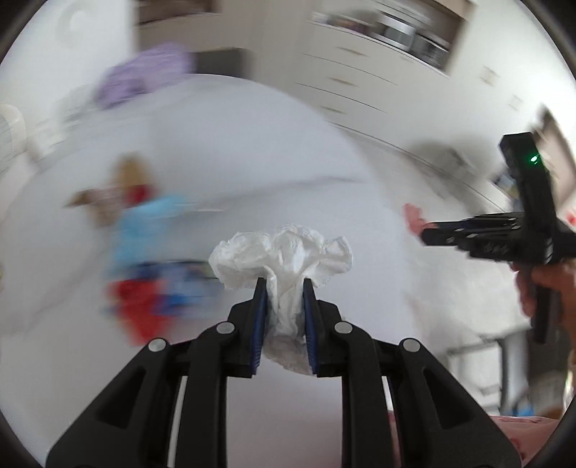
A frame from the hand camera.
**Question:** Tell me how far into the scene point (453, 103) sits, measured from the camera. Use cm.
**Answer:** around 125.0cm

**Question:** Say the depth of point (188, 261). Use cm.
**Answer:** around 26.4cm

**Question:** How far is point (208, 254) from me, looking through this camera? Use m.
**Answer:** around 0.273m

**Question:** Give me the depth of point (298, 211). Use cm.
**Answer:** around 33.1cm

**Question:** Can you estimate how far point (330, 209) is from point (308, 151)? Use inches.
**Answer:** around 5.7in

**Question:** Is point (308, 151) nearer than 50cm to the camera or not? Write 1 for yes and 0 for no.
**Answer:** 1

